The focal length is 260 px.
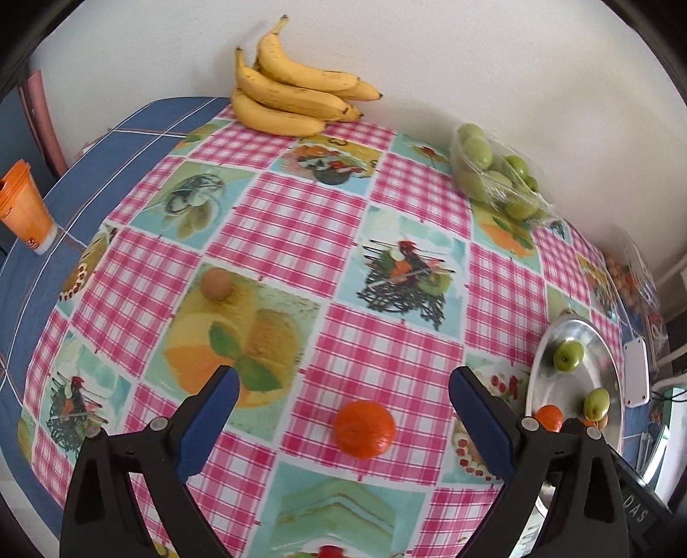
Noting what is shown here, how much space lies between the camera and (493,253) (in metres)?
0.271

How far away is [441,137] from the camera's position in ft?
1.176

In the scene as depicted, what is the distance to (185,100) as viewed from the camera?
0.370 m

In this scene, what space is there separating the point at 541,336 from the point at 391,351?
0.618ft

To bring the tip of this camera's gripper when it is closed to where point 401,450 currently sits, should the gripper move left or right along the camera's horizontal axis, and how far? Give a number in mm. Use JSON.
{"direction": "right", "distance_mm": 44}

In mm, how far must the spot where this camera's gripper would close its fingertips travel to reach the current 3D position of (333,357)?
66

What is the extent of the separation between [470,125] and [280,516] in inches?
19.02

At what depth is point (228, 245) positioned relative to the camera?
22.4 centimetres

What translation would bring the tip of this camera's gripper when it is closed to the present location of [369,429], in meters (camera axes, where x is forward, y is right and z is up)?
(0.013, 0.017, -0.046)

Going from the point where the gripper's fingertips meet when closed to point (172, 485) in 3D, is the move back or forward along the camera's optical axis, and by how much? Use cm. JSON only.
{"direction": "back", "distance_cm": 8.9}

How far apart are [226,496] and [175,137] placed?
1.515ft

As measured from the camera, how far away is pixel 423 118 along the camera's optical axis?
0.342m

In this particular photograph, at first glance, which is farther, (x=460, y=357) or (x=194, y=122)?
(x=194, y=122)

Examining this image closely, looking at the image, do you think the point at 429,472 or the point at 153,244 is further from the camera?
the point at 153,244

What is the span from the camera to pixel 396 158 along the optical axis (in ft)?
1.078

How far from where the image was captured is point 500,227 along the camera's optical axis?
0.968 ft

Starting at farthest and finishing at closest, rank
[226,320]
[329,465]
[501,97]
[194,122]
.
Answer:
[194,122], [501,97], [226,320], [329,465]

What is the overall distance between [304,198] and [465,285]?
188mm

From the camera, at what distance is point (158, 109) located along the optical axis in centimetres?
35.1

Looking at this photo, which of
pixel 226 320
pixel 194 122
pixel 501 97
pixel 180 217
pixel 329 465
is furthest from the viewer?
pixel 194 122

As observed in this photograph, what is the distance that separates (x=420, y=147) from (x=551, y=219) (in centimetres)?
22.8

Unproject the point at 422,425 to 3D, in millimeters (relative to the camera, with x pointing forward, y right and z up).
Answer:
(180, 62, -101)

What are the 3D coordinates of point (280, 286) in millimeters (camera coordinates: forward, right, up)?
(215, -52, 7)

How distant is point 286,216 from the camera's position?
0.248 metres

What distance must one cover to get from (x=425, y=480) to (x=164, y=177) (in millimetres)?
422

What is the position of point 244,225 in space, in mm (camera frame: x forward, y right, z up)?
(238, -95, 68)

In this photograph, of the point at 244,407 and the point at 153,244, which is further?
the point at 153,244
